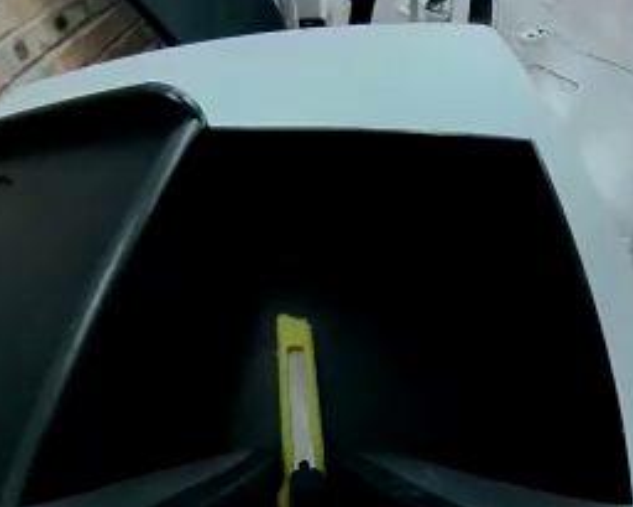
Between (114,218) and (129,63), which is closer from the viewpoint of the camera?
(114,218)

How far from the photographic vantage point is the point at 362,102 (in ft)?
0.89

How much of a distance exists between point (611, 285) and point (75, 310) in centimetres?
22.3

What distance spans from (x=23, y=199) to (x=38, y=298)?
0.168 feet

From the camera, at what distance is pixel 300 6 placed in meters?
1.62

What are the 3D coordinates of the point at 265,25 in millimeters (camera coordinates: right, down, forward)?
(-120, -559, 834)

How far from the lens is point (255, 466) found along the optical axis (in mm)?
86

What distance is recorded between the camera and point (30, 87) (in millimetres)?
416

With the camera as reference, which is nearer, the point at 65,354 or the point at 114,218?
the point at 65,354

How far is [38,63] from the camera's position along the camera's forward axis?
0.47m

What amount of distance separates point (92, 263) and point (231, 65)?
12.12 inches

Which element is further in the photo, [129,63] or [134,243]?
[129,63]

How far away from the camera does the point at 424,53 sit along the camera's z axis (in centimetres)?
31.4

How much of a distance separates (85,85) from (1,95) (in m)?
0.19

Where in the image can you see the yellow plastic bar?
(295, 399)

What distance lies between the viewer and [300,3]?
1610 millimetres

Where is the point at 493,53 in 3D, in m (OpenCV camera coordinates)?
(0.164, -0.187, 0.308)

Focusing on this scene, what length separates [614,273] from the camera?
0.539 feet
